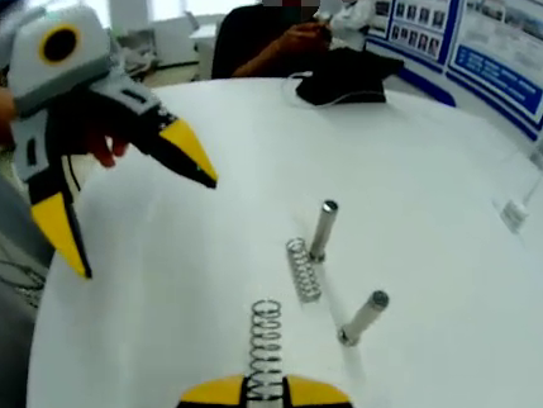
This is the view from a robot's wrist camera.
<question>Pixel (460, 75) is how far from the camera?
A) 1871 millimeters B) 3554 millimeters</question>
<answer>A) 1871 millimeters</answer>
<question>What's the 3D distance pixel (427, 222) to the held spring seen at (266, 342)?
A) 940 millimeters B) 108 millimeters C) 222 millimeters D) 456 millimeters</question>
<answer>C) 222 millimeters</answer>
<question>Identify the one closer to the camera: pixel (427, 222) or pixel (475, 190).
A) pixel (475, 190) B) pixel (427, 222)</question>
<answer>B) pixel (427, 222)</answer>
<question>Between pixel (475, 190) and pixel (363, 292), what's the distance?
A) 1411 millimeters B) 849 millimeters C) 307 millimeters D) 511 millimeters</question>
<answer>C) 307 millimeters</answer>
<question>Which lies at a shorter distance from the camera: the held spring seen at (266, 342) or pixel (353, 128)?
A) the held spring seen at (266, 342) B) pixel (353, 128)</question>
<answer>A) the held spring seen at (266, 342)</answer>
